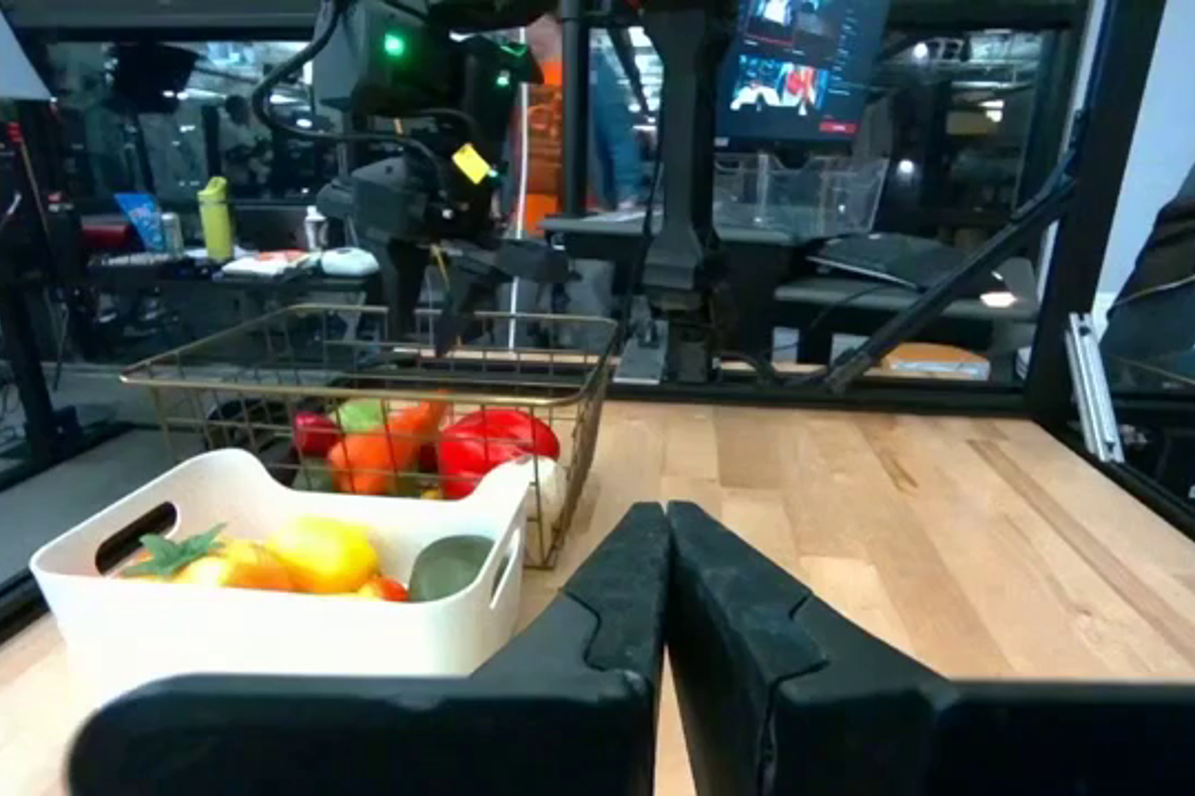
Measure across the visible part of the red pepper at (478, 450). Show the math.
Actual size ≈ 7.6 cm
Endpoints: (439, 466), (544, 424)
Size in the image = √((544 - 439)² + (466 - 424)²) = 113 px
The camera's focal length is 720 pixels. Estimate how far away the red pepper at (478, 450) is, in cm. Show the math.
Depth = focal length · actual size / size in the image = 720 · 7.6 / 113 = 48.4 cm
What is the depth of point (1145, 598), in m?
0.43
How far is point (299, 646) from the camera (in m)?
0.28
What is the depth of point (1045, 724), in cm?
3.5
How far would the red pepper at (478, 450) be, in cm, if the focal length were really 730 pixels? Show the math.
Depth = focal length · actual size / size in the image = 730 · 7.6 / 113 = 49.1 cm
